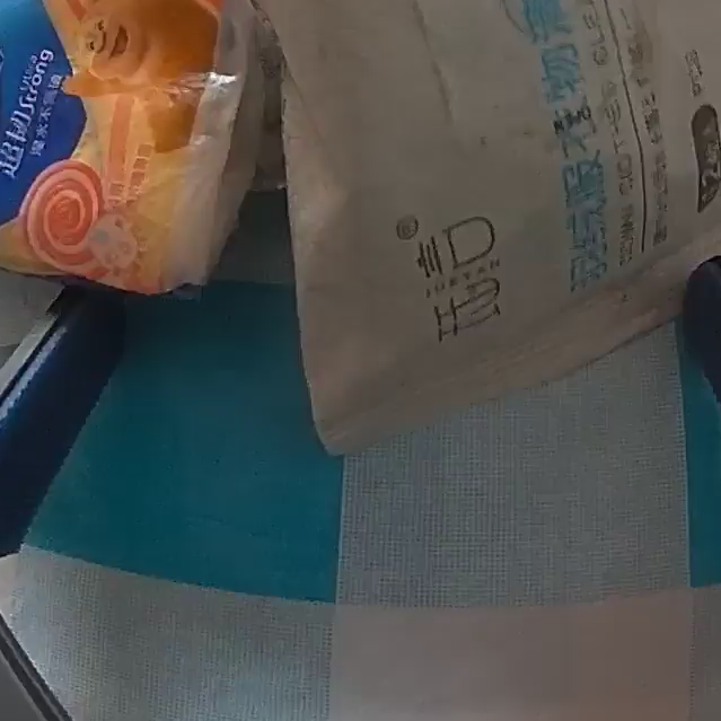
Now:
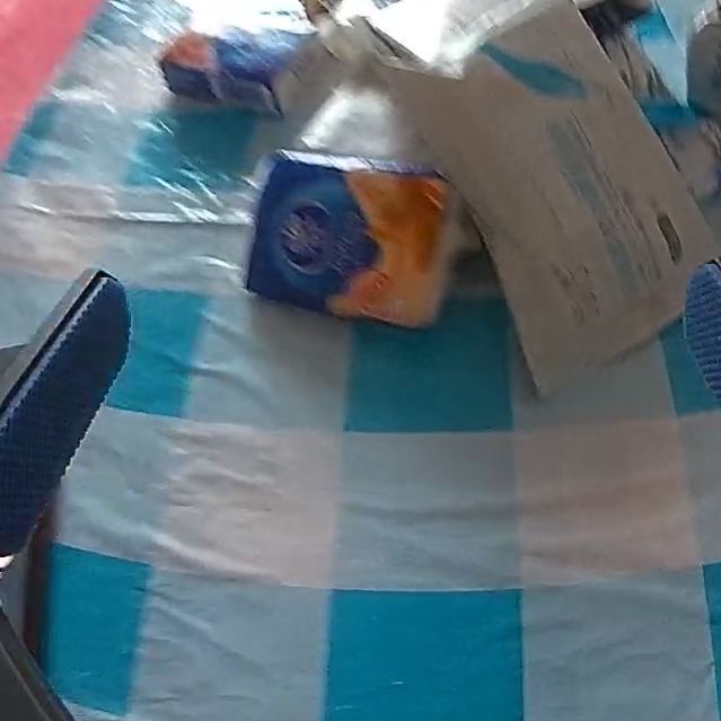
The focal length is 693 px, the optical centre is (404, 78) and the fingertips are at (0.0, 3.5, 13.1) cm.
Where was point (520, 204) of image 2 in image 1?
[361, 43]
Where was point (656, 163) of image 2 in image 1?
out of view
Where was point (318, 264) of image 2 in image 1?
out of view
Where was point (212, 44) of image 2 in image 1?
out of view
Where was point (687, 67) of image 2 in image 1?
out of view
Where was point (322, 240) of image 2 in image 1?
out of view
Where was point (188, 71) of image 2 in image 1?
out of view
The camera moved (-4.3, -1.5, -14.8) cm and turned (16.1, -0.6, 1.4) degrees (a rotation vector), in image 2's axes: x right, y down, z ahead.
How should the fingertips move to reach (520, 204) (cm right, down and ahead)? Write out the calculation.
Same point in image 1: (361, 43)
Lens distortion: small
Corrected for the turn = (361, 43) rotated by (-16.1, 0.6, -1.4) degrees = (369, 242)
Shift in x = 369 − 520 = -151 px
Pixels from centre = 369 − 404 = -35 px
Depth = (focal length × move right − pixels from centre × move ahead) / shift = (693 × (-4.3) − (-35) × (-14.8)) / (-151) = (-2979.9 − 518) / (-151) = -3497.9 / (-151) = 23.2 cm
Right of the camera = (x − centre x) × depth / focal length = (520 − 404) × 23.2 / 693 = 3.9 cm
Down from the camera = (y − centre y) × depth / focal length = (204 − 78) × 23.2 / 693 = 4.2 cm
From the fingertips = (right, down, depth) − fingertips = (3.9, 4.2, 23.2) − (0.0, 3.5, 13.1) = (3.9, 0.7, 10.1) cm
Would closing now pinch that exact spot? no
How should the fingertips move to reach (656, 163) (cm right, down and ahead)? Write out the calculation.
Same point in image 1: out of view, so can't triangulate
Estimated depth ≈ 25.1 cm
Right of the camera ≈ 9.6 cm
Down from the camera ≈ 3.2 cm
From the fingertips = (right, down, depth) − fingertips = (9.6, 3.2, 25.1) − (0.0, 3.5, 13.1) = (9.6, -0.3, 12.0) cm
Would closing now pinch that exact spot? no
